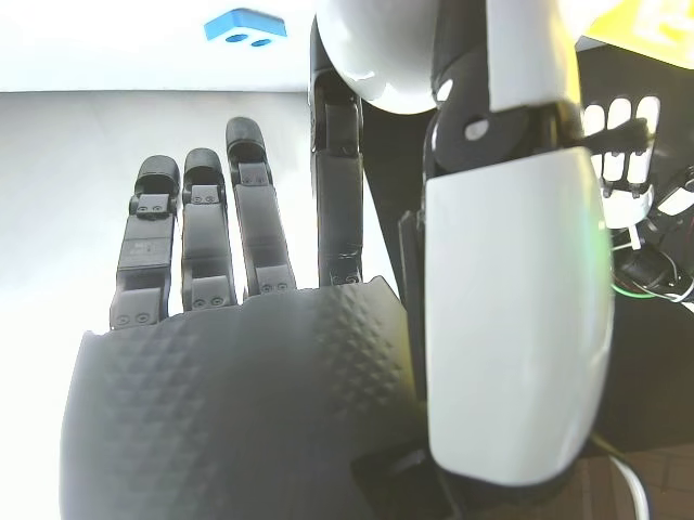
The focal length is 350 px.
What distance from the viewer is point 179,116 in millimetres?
369

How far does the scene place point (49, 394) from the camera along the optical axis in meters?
0.273

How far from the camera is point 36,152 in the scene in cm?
27.6

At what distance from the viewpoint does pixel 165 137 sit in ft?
1.170

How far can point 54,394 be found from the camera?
0.276 meters

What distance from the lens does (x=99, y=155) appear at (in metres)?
0.311

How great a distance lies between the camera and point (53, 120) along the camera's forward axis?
287 millimetres
